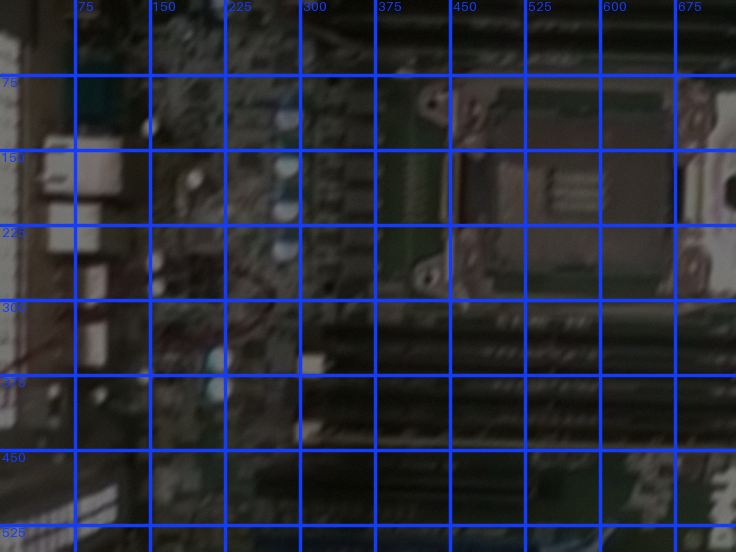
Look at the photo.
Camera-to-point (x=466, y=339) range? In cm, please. 33.9 cm
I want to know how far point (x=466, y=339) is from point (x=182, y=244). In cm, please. 9.6 cm
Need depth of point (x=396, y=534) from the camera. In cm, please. 34.1 cm
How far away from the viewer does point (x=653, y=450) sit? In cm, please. 33.3 cm
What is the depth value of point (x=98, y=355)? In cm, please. 34.2 cm
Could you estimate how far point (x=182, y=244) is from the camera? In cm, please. 35.5 cm
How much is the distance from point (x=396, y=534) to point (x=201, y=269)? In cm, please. 10.4 cm
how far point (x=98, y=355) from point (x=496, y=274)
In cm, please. 12.7 cm
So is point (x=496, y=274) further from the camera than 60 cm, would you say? no
